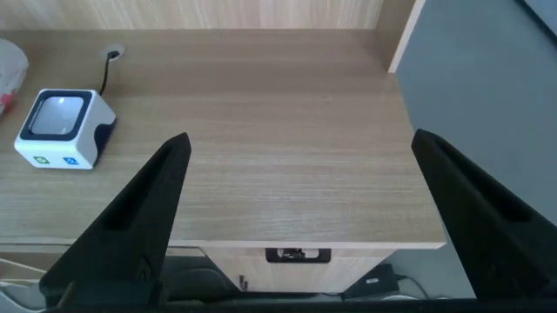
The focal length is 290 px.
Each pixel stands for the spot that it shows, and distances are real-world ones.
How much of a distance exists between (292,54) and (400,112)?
0.251 metres

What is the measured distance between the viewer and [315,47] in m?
0.617

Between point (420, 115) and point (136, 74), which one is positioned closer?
point (136, 74)

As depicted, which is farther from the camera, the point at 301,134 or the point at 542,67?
the point at 542,67

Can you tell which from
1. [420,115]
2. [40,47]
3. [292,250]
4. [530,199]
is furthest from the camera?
[420,115]

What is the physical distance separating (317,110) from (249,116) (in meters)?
0.122

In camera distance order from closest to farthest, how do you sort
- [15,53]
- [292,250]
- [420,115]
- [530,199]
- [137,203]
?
[137,203] < [292,250] < [15,53] < [530,199] < [420,115]

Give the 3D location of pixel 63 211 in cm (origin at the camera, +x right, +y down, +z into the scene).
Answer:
(-31.0, 8.4, 40.6)

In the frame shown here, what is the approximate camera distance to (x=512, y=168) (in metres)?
1.313

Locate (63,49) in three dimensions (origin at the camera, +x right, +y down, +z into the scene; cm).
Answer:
(-47.5, -23.0, 62.8)

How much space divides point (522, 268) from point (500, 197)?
22 mm

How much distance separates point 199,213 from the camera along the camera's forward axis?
403 mm

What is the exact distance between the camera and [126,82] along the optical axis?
56.2 cm

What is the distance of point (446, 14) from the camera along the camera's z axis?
6.640 ft

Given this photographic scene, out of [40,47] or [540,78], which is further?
[540,78]

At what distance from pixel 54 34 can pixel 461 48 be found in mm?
2082

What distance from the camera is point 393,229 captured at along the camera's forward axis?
0.392 metres

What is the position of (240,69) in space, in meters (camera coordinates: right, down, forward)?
(-0.076, -0.170, 0.578)

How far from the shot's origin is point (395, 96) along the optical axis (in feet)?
1.745

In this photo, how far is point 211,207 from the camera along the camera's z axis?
408mm

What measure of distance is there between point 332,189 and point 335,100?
18.6 centimetres

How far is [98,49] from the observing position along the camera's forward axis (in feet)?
2.046

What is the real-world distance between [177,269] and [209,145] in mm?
770
